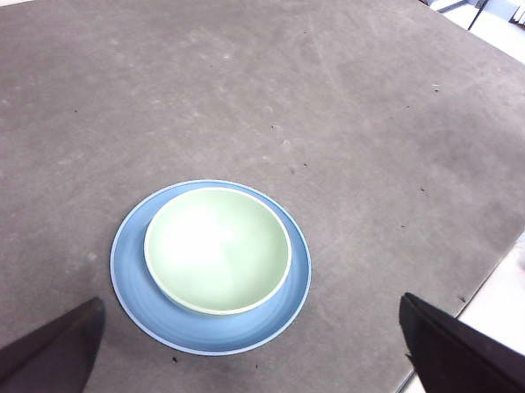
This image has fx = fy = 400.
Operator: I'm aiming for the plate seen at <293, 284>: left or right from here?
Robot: Easy: right.
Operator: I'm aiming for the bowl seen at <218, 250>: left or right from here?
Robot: Left, as far as I can tell.
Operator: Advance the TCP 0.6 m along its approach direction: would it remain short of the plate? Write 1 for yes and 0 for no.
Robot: 0
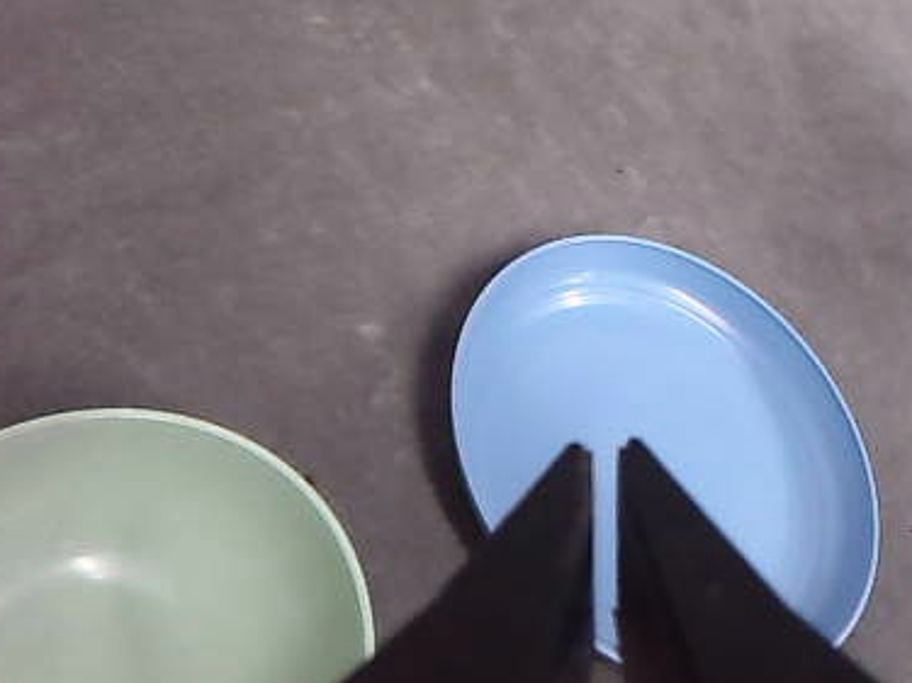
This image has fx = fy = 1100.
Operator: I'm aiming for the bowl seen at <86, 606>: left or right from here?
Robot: Easy: left.
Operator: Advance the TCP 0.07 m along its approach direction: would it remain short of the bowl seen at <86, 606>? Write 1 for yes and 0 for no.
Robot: 1
